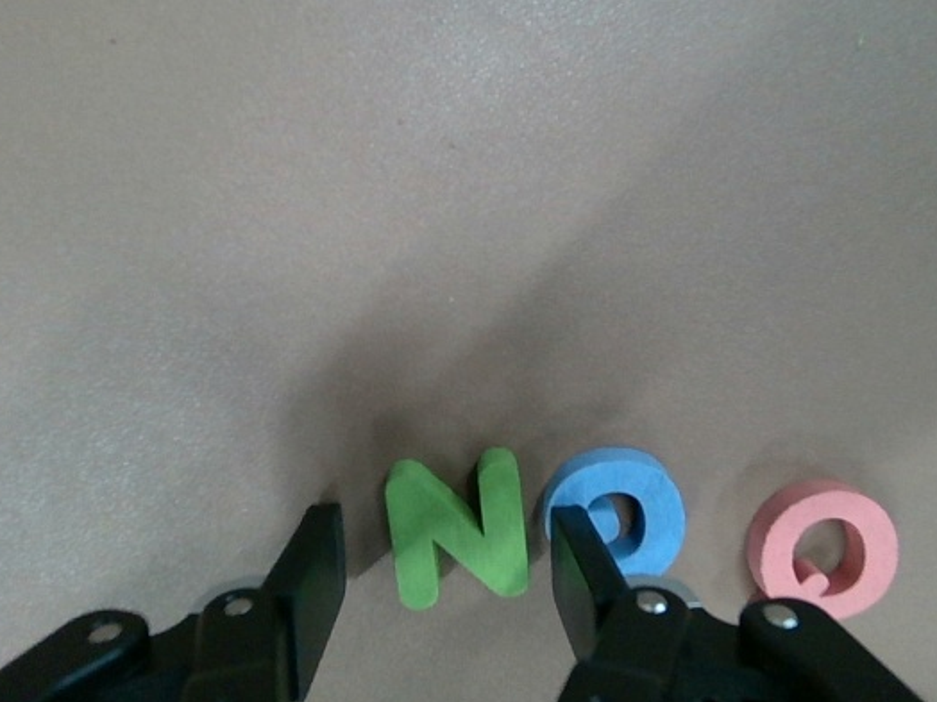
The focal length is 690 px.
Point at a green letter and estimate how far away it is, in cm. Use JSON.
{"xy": [430, 518], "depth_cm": 15.2}
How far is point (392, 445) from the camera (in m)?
0.16
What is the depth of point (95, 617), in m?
0.11
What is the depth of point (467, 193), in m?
0.15
